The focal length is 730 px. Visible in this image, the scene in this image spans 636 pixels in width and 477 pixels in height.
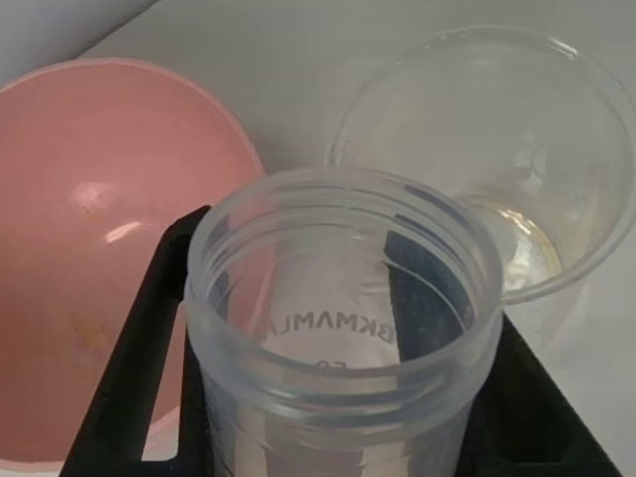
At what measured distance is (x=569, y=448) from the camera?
0.081 metres

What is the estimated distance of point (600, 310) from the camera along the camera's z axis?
28.5 cm

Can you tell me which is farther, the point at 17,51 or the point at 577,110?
the point at 17,51

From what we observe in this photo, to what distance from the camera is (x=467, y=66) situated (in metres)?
0.221

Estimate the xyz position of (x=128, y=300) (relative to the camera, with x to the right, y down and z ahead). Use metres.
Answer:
(-0.082, 0.027, 0.308)

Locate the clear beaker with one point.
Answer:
[512, 146]

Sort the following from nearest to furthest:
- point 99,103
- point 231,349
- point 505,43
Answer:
point 231,349
point 505,43
point 99,103

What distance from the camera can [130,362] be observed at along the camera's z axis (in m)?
0.089

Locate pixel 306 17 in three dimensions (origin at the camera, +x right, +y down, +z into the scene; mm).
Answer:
(-6, -105, 352)

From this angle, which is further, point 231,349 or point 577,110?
point 577,110

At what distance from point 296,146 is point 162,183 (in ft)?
0.207

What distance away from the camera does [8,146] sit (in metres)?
0.285

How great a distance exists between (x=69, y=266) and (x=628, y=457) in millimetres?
231

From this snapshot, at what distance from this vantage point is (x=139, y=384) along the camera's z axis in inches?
3.44

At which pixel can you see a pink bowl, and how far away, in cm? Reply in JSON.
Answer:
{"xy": [37, 258], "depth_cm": 30.4}

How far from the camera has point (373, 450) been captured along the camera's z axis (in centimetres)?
7.7

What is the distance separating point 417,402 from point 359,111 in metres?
0.149

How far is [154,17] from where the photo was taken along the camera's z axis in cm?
36.6

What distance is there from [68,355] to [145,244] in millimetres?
58
